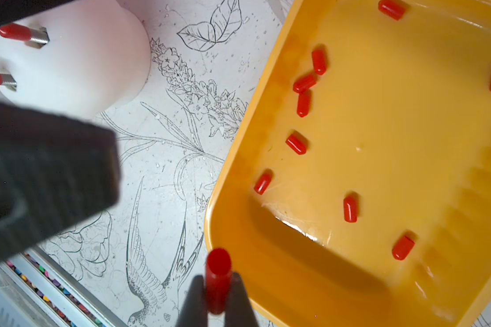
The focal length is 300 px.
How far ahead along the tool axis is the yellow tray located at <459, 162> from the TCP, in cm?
Roughly 12.1 cm.
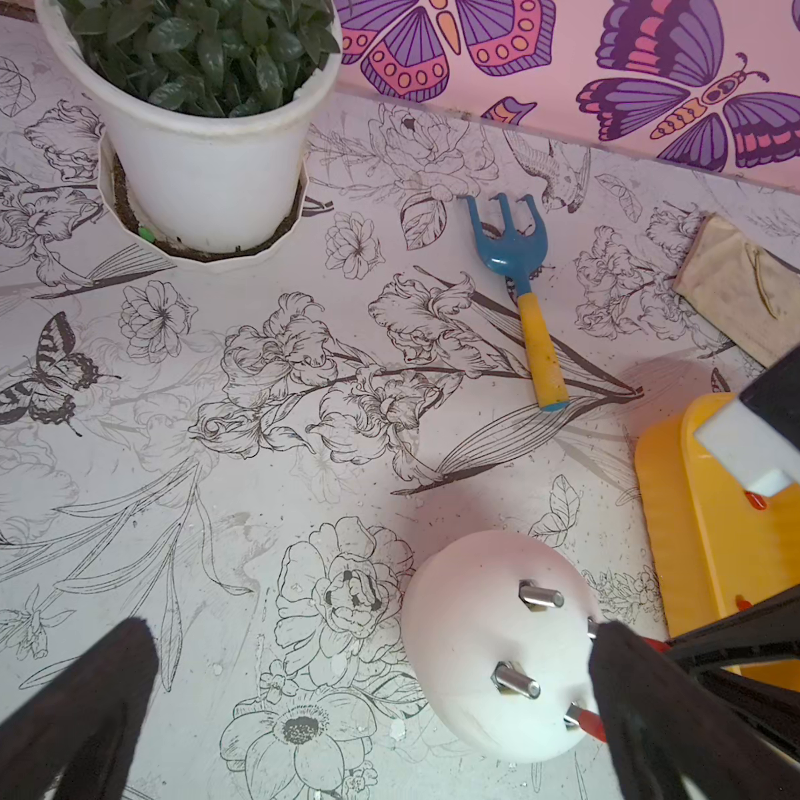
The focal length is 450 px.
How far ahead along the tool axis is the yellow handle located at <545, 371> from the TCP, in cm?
Roughly 29.6 cm.
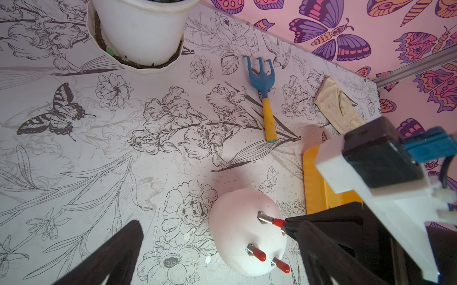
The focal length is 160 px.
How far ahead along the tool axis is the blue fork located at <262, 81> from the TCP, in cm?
Roughly 34.9 cm.
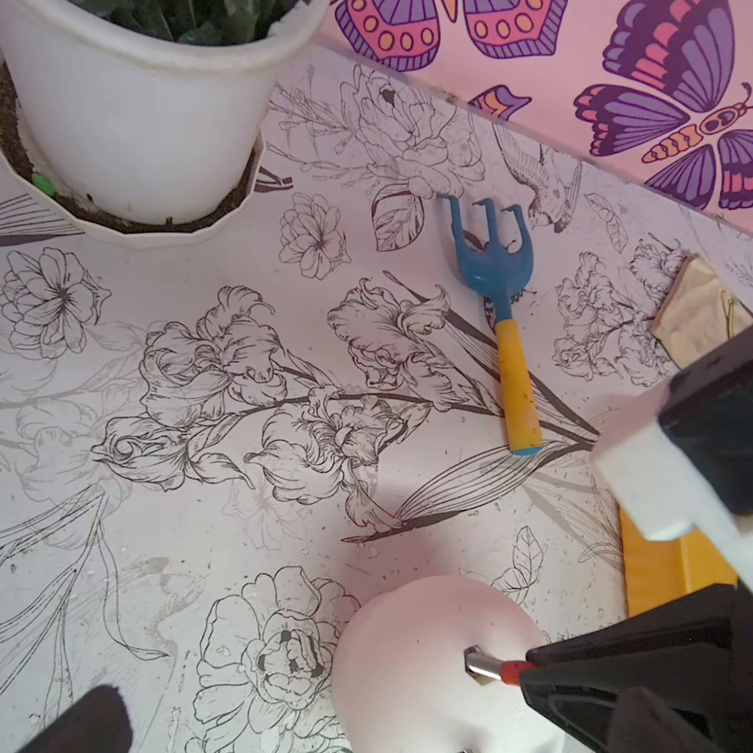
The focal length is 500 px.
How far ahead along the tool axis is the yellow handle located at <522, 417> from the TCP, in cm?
Roughly 28.8 cm.
